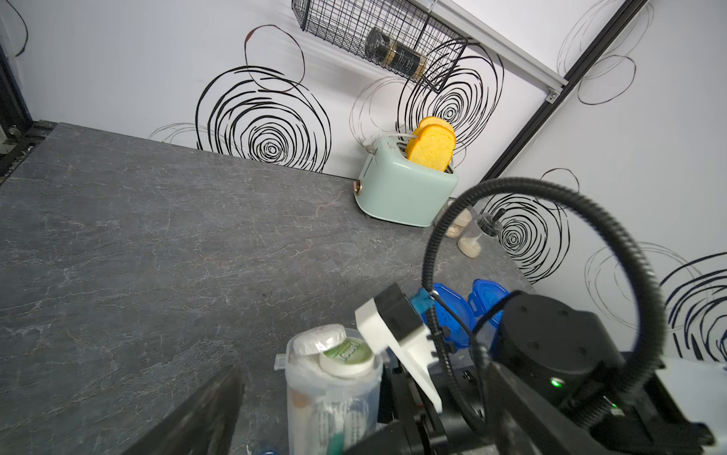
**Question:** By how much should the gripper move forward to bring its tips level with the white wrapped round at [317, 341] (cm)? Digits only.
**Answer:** 7.4

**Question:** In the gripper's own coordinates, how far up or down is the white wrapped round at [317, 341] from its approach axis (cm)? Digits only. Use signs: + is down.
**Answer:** 7.0

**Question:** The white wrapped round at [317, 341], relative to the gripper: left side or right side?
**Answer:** left

